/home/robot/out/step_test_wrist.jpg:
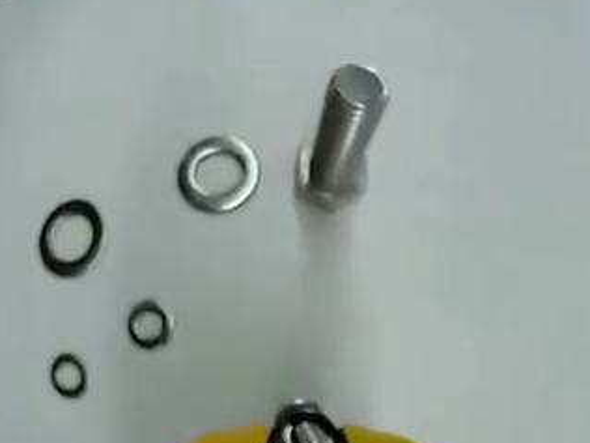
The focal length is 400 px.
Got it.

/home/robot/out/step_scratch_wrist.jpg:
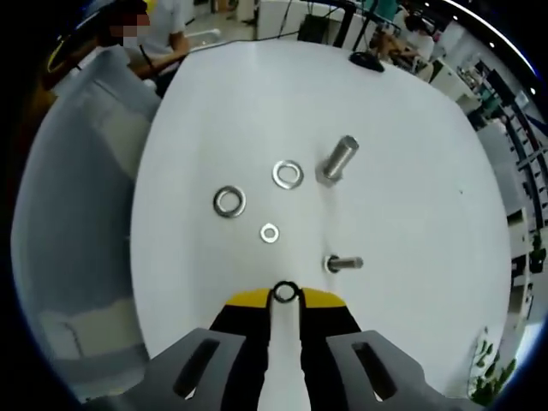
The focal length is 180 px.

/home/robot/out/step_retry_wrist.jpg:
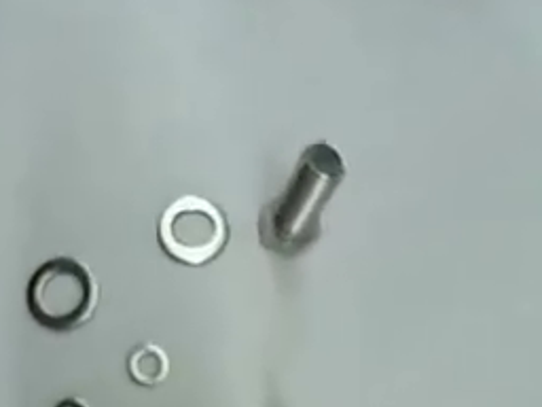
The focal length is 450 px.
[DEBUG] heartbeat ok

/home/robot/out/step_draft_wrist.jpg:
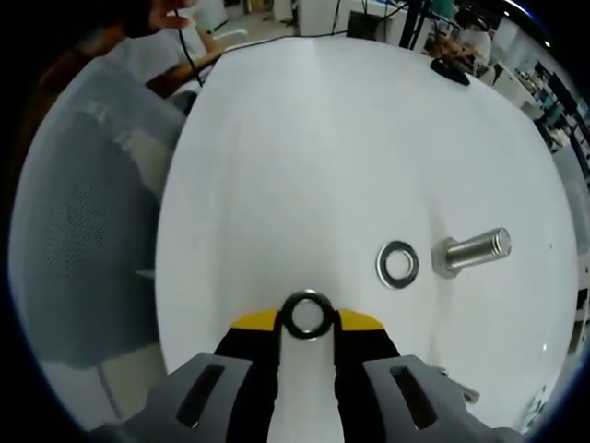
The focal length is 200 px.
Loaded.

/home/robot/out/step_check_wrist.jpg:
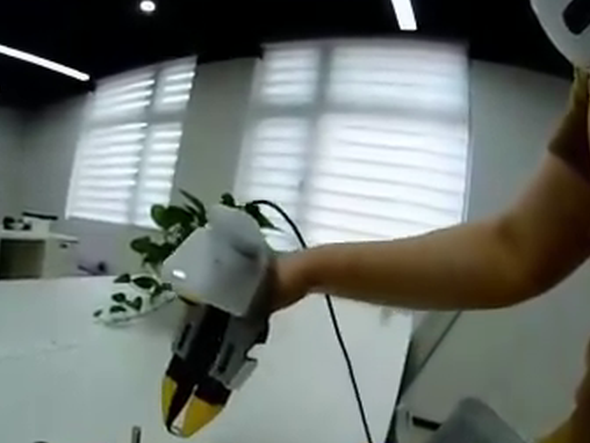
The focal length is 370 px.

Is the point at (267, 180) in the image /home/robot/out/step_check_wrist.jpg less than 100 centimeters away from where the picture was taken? No.
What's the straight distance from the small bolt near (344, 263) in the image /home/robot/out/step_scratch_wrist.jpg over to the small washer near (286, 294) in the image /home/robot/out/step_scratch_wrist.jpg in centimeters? 6.9 centimeters.
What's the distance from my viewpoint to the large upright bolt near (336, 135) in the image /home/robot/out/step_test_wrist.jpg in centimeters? 12.8 centimeters.
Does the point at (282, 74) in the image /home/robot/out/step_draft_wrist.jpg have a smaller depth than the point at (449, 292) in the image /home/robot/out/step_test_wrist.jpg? No.
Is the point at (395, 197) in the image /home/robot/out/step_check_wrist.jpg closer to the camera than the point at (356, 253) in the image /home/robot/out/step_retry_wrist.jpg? No.
